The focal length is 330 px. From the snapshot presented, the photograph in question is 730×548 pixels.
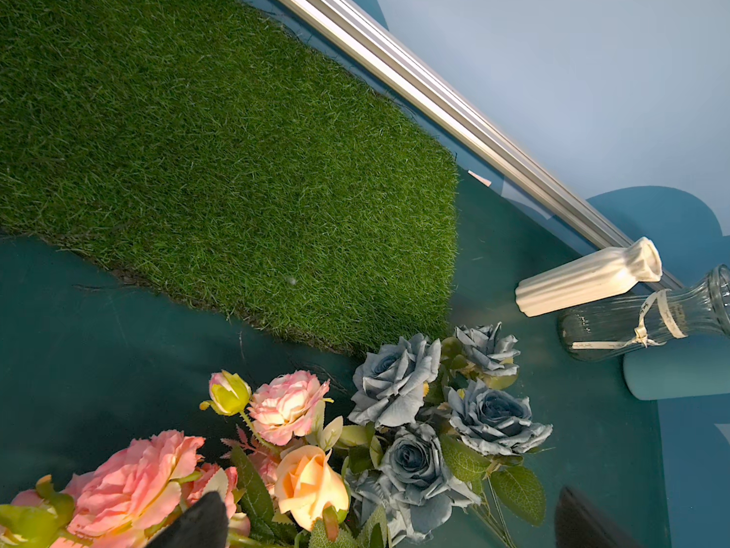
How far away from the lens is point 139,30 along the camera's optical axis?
337 mm

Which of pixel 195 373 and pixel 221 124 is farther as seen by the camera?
pixel 221 124

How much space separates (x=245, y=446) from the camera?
244 mm

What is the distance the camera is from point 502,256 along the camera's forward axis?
0.516m

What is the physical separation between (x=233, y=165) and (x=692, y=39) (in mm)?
489

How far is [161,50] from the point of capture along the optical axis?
34.2 centimetres

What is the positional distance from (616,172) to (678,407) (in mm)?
502

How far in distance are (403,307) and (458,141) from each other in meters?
0.245

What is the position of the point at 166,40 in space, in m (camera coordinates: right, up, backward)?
(-0.183, 0.202, -0.347)

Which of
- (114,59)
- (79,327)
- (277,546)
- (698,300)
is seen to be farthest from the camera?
(698,300)

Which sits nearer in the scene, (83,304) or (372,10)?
(83,304)

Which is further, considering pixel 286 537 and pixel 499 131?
pixel 499 131

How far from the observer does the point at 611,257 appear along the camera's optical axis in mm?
391

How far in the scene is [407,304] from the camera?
39.4cm

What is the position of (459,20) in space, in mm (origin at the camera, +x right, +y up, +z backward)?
(106, 260, -386)

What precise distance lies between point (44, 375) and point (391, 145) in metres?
0.395

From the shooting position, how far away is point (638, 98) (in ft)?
1.328

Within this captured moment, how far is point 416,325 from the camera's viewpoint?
0.389 meters

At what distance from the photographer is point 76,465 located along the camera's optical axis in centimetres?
23.7

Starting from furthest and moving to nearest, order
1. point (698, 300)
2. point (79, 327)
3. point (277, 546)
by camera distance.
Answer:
point (698, 300), point (79, 327), point (277, 546)

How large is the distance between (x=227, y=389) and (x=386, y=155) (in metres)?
0.317

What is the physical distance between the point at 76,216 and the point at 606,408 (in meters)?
0.756

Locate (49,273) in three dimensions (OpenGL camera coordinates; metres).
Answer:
(-0.231, 0.000, -0.264)
